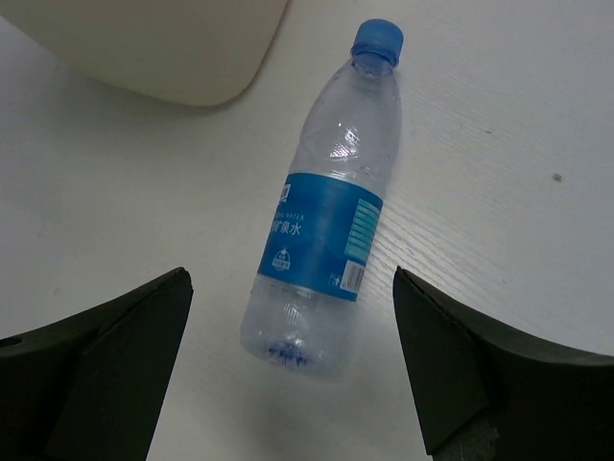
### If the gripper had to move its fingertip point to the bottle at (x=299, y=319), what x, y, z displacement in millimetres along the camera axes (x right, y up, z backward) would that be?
[2, -29, -59]

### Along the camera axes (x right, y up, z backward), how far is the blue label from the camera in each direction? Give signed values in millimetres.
[11, 11, -208]

